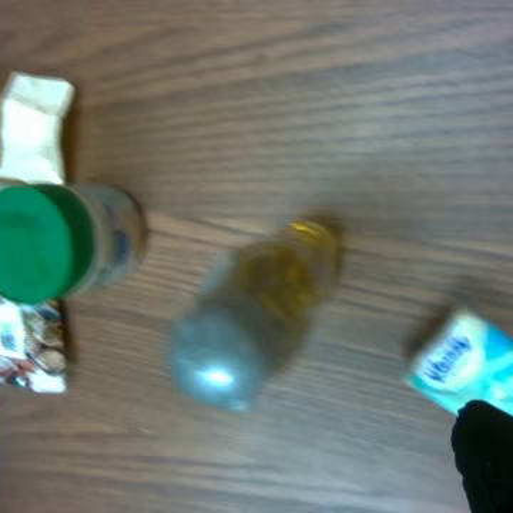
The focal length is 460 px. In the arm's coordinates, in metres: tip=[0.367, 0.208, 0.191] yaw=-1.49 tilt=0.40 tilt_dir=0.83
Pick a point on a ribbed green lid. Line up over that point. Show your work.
Ribbed green lid: at (34, 225)
Where the gripper would land: (282, 344)
Error right in the image ≈ -0.145 m
Error up in the image ≈ 0.028 m
Image right, in the arm's axes = (cos(yaw), sin(yaw)) = (cos(-1.49), sin(-1.49)) = (0.081, -0.997)
Image up, in the arm's axes = (-sin(yaw), cos(yaw)) = (0.997, 0.081)
Move = error right × image right + error up × image up = -0.145 × (0.081, -0.997) + 0.028 × (0.997, 0.081) = (0.016, 0.147) m
Goal = tip + move = (0.367, 0.208) + (0.016, 0.147) = (0.383, 0.355) m
Distance to move = √(0.016² + 0.147²) = 0.148 m
Already lined up (within 0.02 m)? 0.148 ≥ 0.02, so no
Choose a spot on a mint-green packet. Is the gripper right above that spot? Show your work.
Mint-green packet: at (472, 365)
Where the gripper would land: (282, 344)
Error right in the image ≈ 0.079 m
Error up in the image ≈ -0.043 m
Image right, in the arm's axes = (cos(yaw), sin(yaw)) = (cos(-1.49), sin(-1.49)) = (0.081, -0.997)
Image up, in the arm's axes = (-sin(yaw), cos(yaw)) = (0.997, 0.081)
Move = error right × image right + error up × image up = 0.079 × (0.081, -0.997) + (-0.043) × (0.997, 0.081) = (-0.036, -0.082) m
Goal = tip + move = (0.367, 0.208) + (-0.036, -0.082) = (0.331, 0.126) m
Distance to move = √((-0.036)² + (-0.082)²) = 0.090 m
Lined up (within 0.02 m)? 0.090 ≥ 0.02, so no
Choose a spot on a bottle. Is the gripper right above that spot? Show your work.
Bottle: at (237, 335)
Where the gripper would land: (282, 344)
Error right in the image ≈ -0.010 m
Error up in the image ≈ 0.007 m
Image right, in the arm's axes = (cos(yaw), sin(yaw)) = (cos(-1.49), sin(-1.49)) = (0.081, -0.997)
Image up, in the arm's axes = (-sin(yaw), cos(yaw)) = (0.997, 0.081)
Move = error right × image right + error up × image up = -0.010 × (0.081, -0.997) + 0.007 × (0.997, 0.081) = (0.006, 0.011) m
Goal = tip + move = (0.367, 0.208) + (0.006, 0.011) = (0.373, 0.219) m
Distance to move = √(0.006² + 0.011²) = 0.013 m
Lined up (within 0.02 m)? 0.013 < 0.02, so yes
